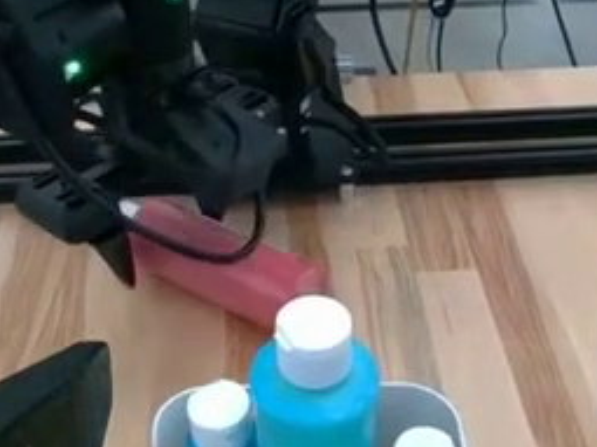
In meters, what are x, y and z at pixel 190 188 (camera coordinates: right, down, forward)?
(-0.061, -0.019, 0.429)

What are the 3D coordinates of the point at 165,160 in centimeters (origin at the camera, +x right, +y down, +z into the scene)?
(-7.5, -3.5, 42.7)

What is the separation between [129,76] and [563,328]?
31.0 cm

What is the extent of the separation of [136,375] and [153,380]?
0.038 feet

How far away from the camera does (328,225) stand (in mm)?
573

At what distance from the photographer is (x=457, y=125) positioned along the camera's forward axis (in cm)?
65.1

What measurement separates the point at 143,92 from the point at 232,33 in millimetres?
118

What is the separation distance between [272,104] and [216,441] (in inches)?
10.28

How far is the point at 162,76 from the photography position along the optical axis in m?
0.417

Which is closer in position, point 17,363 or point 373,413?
point 373,413

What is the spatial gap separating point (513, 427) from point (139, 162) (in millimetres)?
262

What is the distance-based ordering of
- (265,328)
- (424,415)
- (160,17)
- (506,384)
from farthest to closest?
(265,328) → (506,384) → (160,17) → (424,415)

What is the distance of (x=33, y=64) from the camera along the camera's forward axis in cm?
34.5

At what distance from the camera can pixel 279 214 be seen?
1.926 ft

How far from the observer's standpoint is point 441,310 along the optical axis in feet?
1.649

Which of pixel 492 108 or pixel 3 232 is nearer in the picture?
pixel 3 232

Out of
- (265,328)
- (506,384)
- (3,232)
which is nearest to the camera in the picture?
(506,384)

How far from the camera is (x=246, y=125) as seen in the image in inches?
17.31

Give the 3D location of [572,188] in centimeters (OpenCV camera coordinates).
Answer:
(21.8, -2.8, 60.4)

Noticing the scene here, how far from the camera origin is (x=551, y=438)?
42.2 cm

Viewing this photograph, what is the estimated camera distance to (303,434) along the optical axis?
0.896ft

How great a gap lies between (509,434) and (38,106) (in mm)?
306

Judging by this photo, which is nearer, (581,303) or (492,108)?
(581,303)
